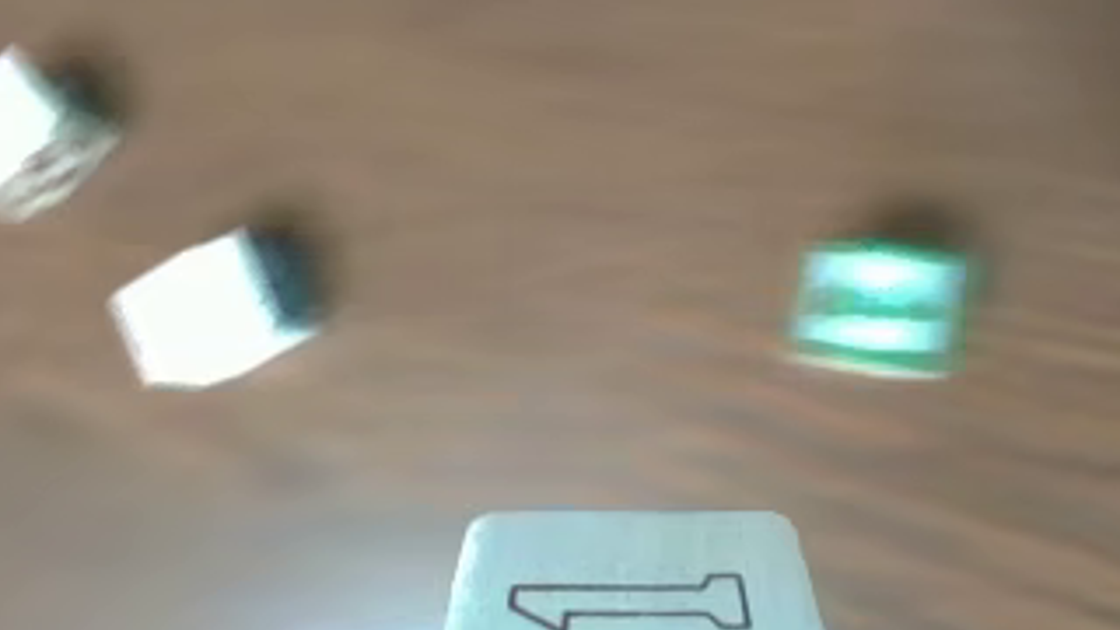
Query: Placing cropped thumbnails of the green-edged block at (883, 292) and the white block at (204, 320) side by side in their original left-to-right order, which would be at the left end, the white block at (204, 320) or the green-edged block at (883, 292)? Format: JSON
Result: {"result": "the white block"}
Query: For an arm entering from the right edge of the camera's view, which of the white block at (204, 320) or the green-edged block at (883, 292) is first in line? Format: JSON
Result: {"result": "the green-edged block"}
